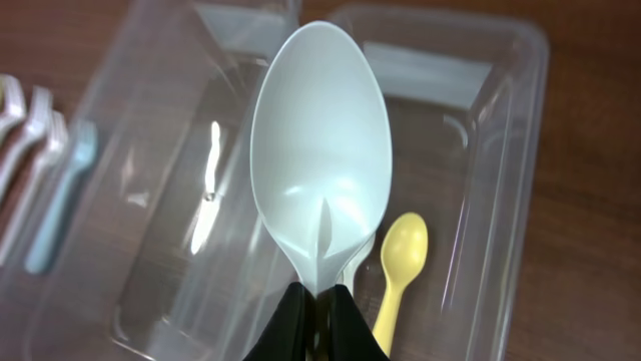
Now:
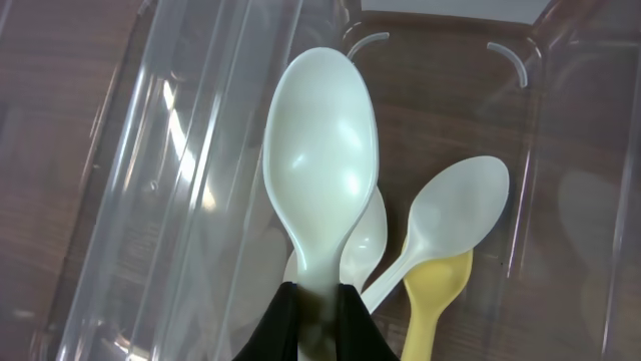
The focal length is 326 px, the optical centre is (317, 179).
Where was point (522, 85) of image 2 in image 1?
[464, 146]
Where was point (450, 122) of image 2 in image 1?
[417, 166]
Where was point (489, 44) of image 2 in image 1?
[445, 118]
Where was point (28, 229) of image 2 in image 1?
[114, 221]
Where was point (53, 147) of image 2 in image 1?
[139, 165]
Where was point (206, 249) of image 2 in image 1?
[246, 242]
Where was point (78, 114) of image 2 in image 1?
[160, 143]
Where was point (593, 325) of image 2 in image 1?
[503, 303]
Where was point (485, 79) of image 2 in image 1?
[441, 140]
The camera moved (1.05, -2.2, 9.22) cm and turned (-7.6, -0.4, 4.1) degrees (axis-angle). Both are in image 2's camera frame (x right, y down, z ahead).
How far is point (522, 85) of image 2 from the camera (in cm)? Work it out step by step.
In image 1: (464, 146)
Lens distortion: small
Corrected for the turn = (464, 146) rotated by (7.6, 0.4, -4.1) degrees = (466, 90)
Disparity in x = 466 - 522 = -56 px
Pixels from centre = 466 - 317 = 149 px
Depth = (focal length * move right - pixels from centre * move ahead) / disparity = (326 * 1.05 - 149 * 9.22) / (-56) = (342.3 - 1373.78) / (-56) = -1031.48 / (-56) = 18.4 cm
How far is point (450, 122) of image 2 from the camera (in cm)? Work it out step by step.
In image 1: (417, 166)
Lens distortion: small
Corrected for the turn = (417, 166) rotated by (7.6, 0.4, -4.1) degrees = (418, 115)
Disparity in x = 418 - 450 = -32 px
Pixels from centre = 418 - 317 = 101 px
Depth = (focal length * move right - pixels from centre * move ahead) / disparity = (326 * 1.05 - 101 * 9.22) / (-32) = (342.3 - 931.22) / (-32) = -588.92 / (-32) = 18.4 cm
